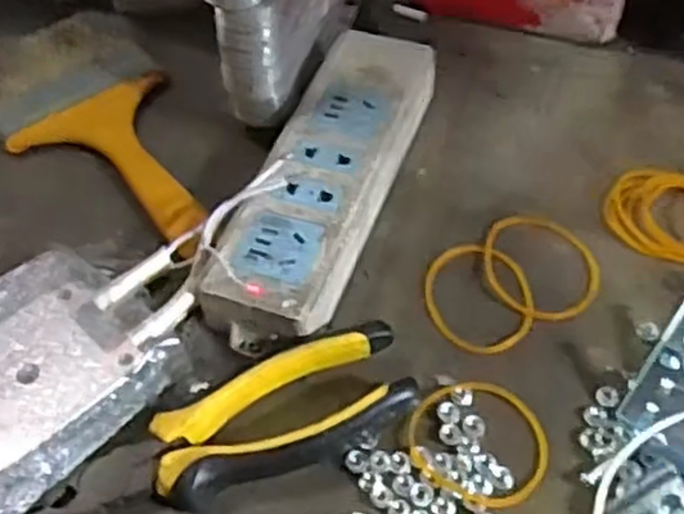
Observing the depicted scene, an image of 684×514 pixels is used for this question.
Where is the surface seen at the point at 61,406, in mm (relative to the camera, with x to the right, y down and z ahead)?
(-110, 59, 322)

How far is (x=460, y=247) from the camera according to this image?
15.58 inches

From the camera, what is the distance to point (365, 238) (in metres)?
0.391

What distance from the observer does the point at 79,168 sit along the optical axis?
0.445 metres

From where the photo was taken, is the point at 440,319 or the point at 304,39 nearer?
the point at 440,319

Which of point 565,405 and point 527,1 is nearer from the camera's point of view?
point 565,405

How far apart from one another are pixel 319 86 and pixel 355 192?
0.077m

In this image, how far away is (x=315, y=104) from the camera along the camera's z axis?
41.5cm

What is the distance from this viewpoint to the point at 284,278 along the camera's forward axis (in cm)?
35.0

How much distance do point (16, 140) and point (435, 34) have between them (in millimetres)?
237

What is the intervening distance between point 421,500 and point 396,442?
0.026 meters

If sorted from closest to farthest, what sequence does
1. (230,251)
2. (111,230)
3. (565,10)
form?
(230,251) → (111,230) → (565,10)

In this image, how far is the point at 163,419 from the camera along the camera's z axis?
0.327m

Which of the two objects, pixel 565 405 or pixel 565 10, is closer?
pixel 565 405

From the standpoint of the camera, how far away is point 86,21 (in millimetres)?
480

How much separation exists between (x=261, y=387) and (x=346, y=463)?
4.6 centimetres

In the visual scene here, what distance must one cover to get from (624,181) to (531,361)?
11.7 cm

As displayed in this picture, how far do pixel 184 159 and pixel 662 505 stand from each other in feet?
0.916

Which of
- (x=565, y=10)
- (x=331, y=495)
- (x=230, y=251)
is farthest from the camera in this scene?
(x=565, y=10)

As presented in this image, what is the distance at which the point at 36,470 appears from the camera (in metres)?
0.313

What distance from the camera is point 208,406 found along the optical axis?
12.95 inches

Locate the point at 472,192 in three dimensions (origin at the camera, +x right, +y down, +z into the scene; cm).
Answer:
(6.6, -3.3, 41.6)

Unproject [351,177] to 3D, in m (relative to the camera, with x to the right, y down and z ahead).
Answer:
(0.004, -0.037, 0.383)
